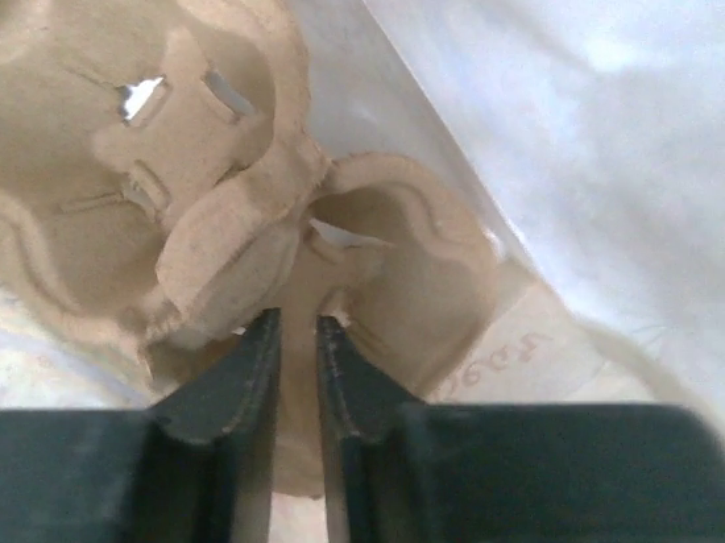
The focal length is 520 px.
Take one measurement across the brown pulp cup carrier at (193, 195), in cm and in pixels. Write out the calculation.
Real size ≈ 10.2 cm
Edges: (53, 326), (308, 90)
Size in the image = √((308 − 53)² + (326 − 90)²) = 347 px
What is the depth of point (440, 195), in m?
0.151
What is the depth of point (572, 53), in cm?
17.7
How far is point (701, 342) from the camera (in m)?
0.227
